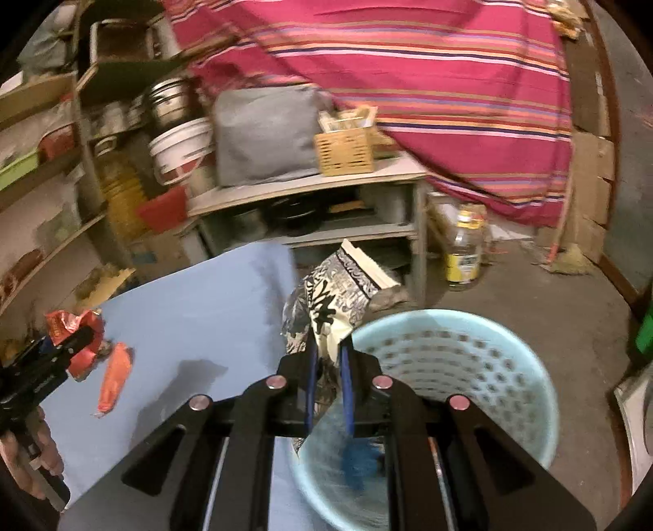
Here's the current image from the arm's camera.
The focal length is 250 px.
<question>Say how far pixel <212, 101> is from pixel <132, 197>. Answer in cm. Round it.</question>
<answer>58</answer>
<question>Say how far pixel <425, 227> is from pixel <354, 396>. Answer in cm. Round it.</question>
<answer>74</answer>
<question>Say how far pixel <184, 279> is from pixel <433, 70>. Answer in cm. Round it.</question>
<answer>112</answer>
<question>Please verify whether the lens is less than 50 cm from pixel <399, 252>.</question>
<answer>No.</answer>
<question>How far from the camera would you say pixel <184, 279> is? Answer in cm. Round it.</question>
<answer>49</answer>
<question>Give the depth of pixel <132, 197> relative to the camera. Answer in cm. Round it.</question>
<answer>83</answer>
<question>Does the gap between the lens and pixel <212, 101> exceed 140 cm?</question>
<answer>No.</answer>
